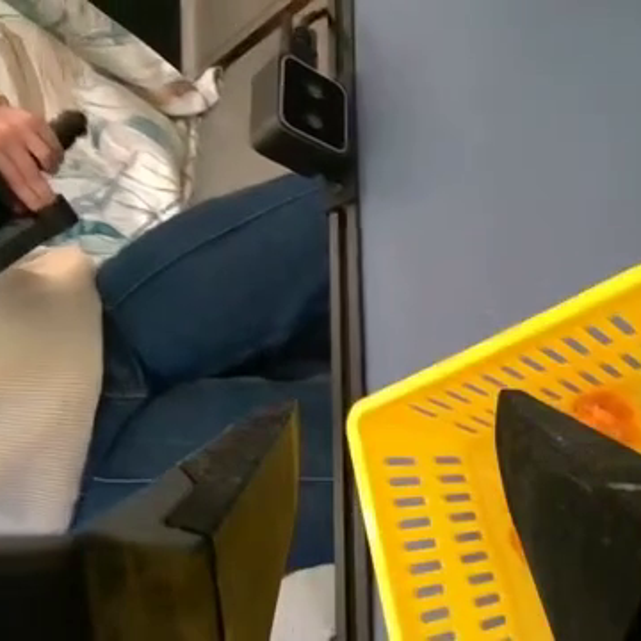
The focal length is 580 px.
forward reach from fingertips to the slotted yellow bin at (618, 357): 2.6 in.
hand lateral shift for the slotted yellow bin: 2.8 in right.
